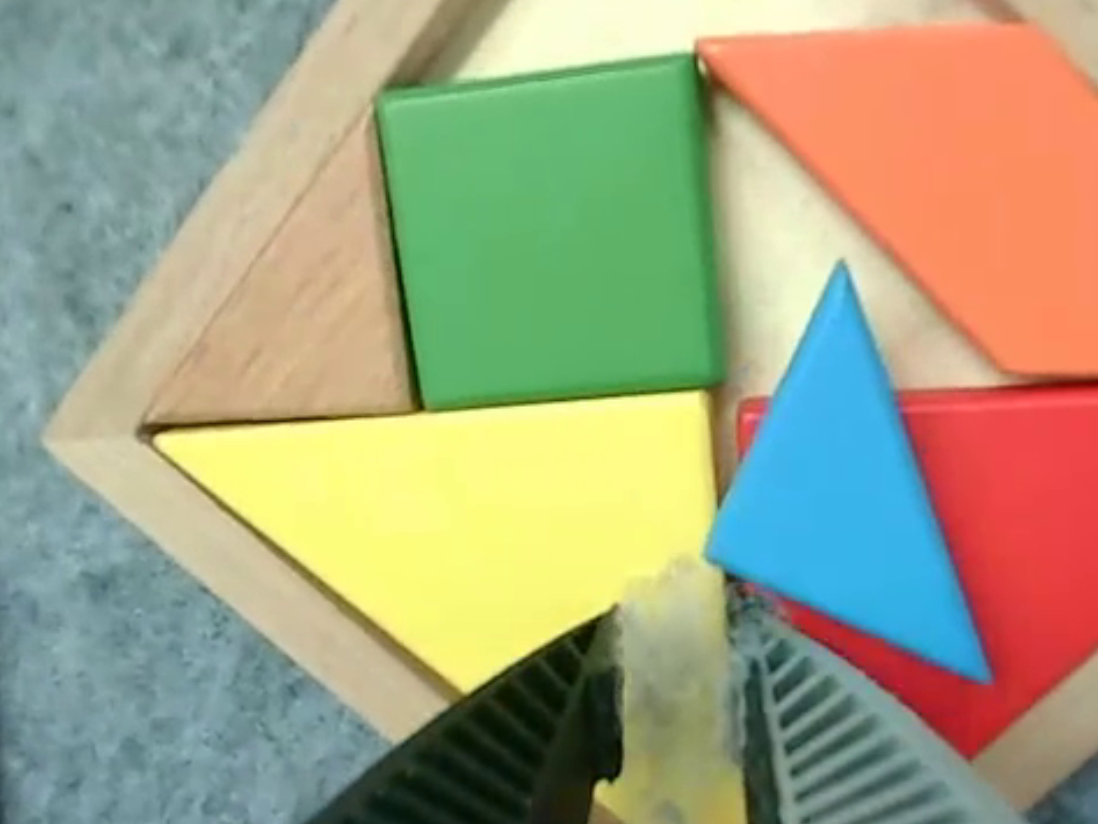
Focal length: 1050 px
Q: How much is the width of the green square at [549, 237]? Measure in cm. Leave out the unit.
A: 3.6
Q: Camera-to-orange parallelogram at [1022, 198] range? Measure in cm. Leave out the unit.
A: 11.0
